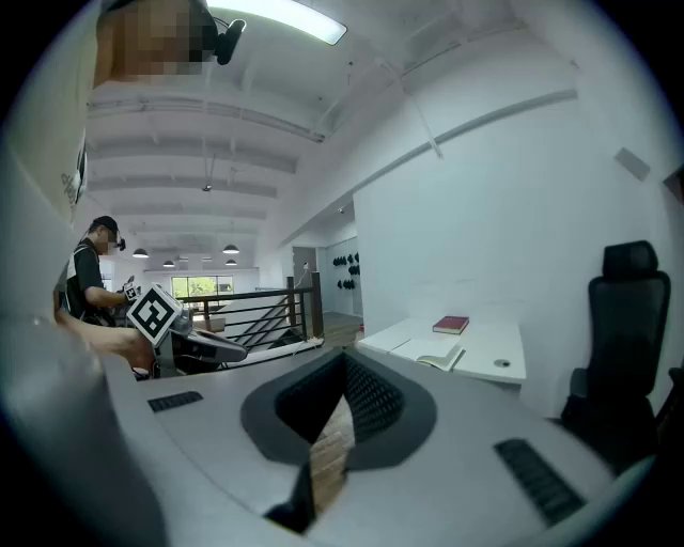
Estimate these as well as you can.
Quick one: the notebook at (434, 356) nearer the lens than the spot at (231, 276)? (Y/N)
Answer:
Y
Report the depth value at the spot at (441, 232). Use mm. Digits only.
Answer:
1025
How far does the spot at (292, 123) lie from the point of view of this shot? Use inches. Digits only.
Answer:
67.9
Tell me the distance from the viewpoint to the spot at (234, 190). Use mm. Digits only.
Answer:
3363
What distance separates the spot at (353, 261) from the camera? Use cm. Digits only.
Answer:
440.5
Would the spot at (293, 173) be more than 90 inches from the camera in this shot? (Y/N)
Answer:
Y
